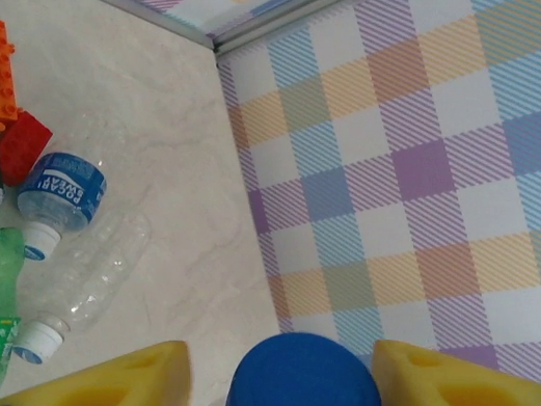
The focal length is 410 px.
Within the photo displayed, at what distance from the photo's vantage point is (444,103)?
2.177 ft

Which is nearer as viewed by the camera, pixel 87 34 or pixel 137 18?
pixel 87 34

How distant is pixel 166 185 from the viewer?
555 millimetres

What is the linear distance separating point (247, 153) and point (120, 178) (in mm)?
374

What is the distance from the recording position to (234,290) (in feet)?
2.100

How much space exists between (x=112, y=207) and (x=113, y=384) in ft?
1.393

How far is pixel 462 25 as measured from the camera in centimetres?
64.3

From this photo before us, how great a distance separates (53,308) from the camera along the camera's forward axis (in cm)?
33.9

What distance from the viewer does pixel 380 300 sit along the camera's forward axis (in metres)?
0.735

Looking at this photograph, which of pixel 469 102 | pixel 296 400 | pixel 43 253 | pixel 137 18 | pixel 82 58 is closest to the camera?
pixel 296 400

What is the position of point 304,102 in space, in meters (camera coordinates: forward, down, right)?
(0.768, -0.189, 0.065)

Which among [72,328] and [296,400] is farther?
[72,328]

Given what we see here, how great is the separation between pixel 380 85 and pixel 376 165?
0.138 meters

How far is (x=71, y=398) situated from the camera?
0.069m

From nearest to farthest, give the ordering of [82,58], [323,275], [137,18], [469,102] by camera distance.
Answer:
[82,58], [137,18], [469,102], [323,275]

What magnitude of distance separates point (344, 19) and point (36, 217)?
604mm

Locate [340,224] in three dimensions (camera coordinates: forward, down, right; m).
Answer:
(0.758, 0.041, 0.130)

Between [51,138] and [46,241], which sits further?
[51,138]

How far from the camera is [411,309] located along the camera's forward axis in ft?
2.335

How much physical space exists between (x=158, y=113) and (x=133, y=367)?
0.537m

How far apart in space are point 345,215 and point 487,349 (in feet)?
1.067

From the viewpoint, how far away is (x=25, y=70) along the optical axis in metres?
0.409

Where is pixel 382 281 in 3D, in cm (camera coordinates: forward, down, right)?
(73.1, 14.3, 20.3)
